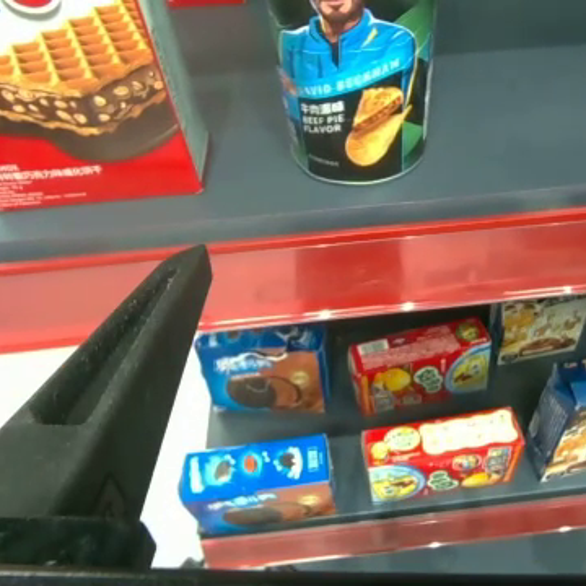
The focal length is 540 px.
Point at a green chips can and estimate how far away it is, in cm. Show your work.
Location: (354, 90)
Opposite edges: (284, 92), (428, 92)
Size in pixels = 428 - 284 = 144 px
Actual size ≈ 5.9 cm
Depth = focal length * actual size / size in pixels = 540 * 5.9 / 144 = 22.1 cm
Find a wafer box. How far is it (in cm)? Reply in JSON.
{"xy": [59, 98], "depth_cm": 19.6}
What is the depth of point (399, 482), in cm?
49.1
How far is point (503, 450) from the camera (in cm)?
48.0
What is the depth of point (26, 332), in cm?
22.4
